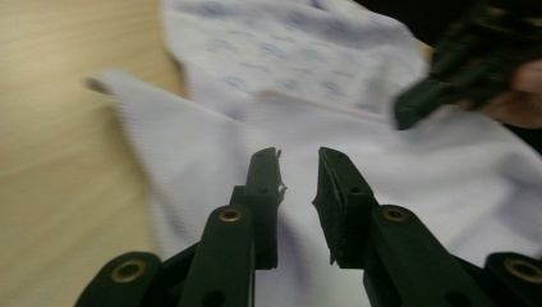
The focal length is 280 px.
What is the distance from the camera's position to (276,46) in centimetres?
30.9

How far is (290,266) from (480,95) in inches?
7.43

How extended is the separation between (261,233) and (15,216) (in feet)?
0.430

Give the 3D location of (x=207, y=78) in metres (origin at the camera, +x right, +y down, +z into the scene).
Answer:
(-0.052, -0.063, 0.233)

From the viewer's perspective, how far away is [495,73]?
19.5 centimetres

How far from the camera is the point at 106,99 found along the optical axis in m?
0.191

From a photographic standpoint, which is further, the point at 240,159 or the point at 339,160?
the point at 240,159

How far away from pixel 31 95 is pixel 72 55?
4.9cm

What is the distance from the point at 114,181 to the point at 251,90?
0.431 feet

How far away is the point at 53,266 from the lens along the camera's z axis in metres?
0.124

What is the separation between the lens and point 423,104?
200 mm

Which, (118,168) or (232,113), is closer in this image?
(118,168)

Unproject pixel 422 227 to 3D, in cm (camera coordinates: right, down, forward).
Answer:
(3.6, 1.8, 6.5)

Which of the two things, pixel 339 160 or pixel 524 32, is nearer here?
pixel 339 160

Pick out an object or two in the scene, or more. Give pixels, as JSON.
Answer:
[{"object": "cloth", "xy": [358, 159]}]

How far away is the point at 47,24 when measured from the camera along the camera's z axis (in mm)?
219

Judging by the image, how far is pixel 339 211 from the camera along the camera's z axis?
78 millimetres

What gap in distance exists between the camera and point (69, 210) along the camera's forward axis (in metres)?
0.140
